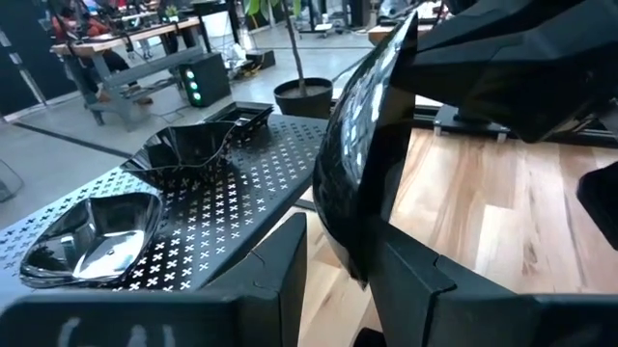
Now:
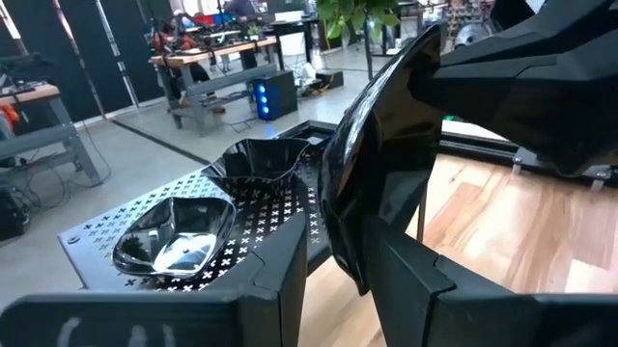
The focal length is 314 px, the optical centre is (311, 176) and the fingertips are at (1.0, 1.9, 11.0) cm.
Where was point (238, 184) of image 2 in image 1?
[163, 175]
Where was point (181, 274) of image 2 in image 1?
[108, 277]
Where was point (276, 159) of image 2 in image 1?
[204, 145]
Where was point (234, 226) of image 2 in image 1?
[163, 219]
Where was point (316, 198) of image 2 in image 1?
[249, 180]
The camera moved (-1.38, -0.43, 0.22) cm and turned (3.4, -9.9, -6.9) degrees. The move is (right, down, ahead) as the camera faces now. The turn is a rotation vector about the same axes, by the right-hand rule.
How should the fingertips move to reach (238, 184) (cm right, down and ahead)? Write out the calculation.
In image 1: (163, 175)
Lens distortion: small
Without the rotation = (163, 175) rotated by (-3.4, 9.9, 6.9) degrees = (225, 180)
Disparity in x = 225 - 238 = -13 px
Pixels from centre = 225 - 311 = -86 px
Depth = (focal length * move right - pixels from centre * move ahead) / disparity = (314 * (-1.38) - (-86) * 0.22) / (-13) = (-433.32 - (-18.92)) / (-13) = -414.4 / (-13) = 31.9 cm
Right of the camera = (x - centre x) * depth / focal length = (238 - 311) * 31.9 / 314 = -7.4 cm
Down from the camera = (y - centre y) * depth / focal length = (184 - 176) * 31.9 / 314 = 0.8 cm
From the fingertips = (right, down, depth) - fingertips = (-7.4, 0.8, 31.9) - (1.0, 1.9, 11.0) = (-8.4, -1.1, 20.9) cm
If I closed now, would that point be between the fingertips? no
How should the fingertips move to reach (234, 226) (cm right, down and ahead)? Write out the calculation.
In image 1: (163, 219)
Lens distortion: small
Without the rotation = (163, 219) rotated by (-3.4, 9.9, 6.9) degrees = (219, 221)
Disparity in x = 219 - 234 = -15 px
Pixels from centre = 219 - 311 = -92 px
Depth = (focal length * move right - pixels from centre * move ahead) / disparity = (314 * (-1.38) - (-92) * 0.22) / (-15) = (-433.32 - (-20.24)) / (-15) = -413.08 / (-15) = 27.5 cm
Right of the camera = (x - centre x) * depth / focal length = (234 - 311) * 27.5 / 314 = -6.7 cm
Down from the camera = (y - centre y) * depth / focal length = (226 - 176) * 27.5 / 314 = 4.4 cm
From the fingertips = (right, down, depth) - fingertips = (-6.7, 4.4, 27.5) - (1.0, 1.9, 11.0) = (-7.7, 2.5, 16.5) cm
If I closed now, would that point be between the fingertips? no
